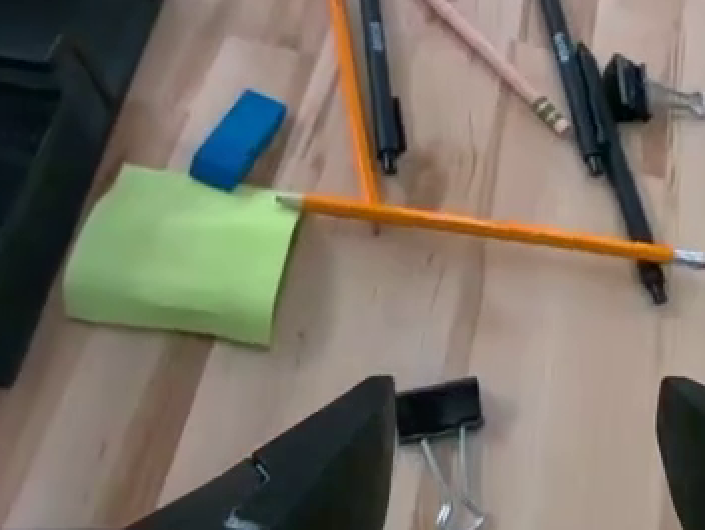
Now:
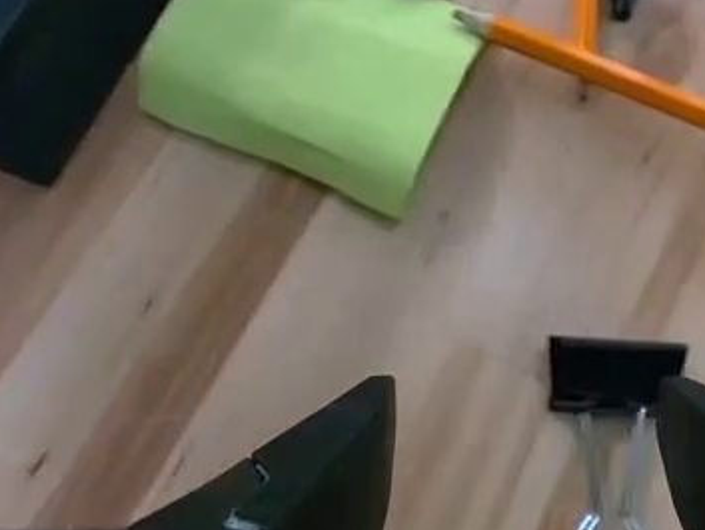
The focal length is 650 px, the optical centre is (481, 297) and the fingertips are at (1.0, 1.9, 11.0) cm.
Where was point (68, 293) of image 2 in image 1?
[41, 458]
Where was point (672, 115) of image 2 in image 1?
[439, 229]
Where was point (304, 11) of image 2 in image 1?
[170, 223]
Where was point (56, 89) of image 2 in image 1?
[5, 319]
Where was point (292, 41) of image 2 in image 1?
[167, 246]
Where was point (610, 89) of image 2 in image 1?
[394, 223]
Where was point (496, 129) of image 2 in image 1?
[323, 267]
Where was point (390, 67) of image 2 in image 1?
[239, 246]
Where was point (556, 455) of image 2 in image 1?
[412, 474]
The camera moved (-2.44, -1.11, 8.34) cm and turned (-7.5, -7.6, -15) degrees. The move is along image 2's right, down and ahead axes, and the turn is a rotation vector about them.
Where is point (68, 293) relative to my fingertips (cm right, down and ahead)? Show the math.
Same point in image 1: (41, 458)
Lens distortion: small
With the camera's turn undone = (41, 458) rotated by (7.5, 7.6, 15) degrees = (147, 265)
Disparity in x = 147 - 68 = 79 px
Pixels from centre = 147 - 481 = -334 px
Depth = (focal length * move right - pixels from centre * move ahead) / disparity = (650 * (-2.44) - (-334) * 8.34) / 79 = (-1586 - (-2785.56)) / 79 = 1199.56 / 79 = 15.2 cm
Right of the camera = (x - centre x) * depth / focal length = (68 - 481) * 15.2 / 650 = -9.7 cm
Down from the camera = (y - centre y) * depth / focal length = (293 - 297) * 15.2 / 650 = -0.1 cm
Offset = (right, down, depth) - fingertips = (-9.7, -0.1, 15.2) - (1.0, 1.9, 11.0) = (-10.7, -2.0, 4.2) cm
Would closing now pinch that exact spot? no
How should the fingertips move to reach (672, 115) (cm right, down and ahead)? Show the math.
Same point in image 1: (439, 229)
Lens distortion: small
With the camera's turn undone = (439, 229) rotated by (7.5, 7.6, 15) degrees = (555, 144)
Disparity in x = 555 - 672 = -117 px
Pixels from centre = 555 - 481 = 74 px
Depth = (focal length * move right - pixels from centre * move ahead) / disparity = (650 * (-2.44) - 74 * 8.34) / (-117) = (-1586 - 617.16) / (-117) = -2203.16 / (-117) = 18.8 cm
Right of the camera = (x - centre x) * depth / focal length = (672 - 481) * 18.8 / 650 = 5.5 cm
Down from the camera = (y - centre y) * depth / focal length = (115 - 297) * 18.8 / 650 = -5.3 cm
Offset = (right, down, depth) - fingertips = (5.5, -5.3, 18.8) - (1.0, 1.9, 11.0) = (4.5, -7.2, 7.8) cm
Would closing now pinch that exact spot? no
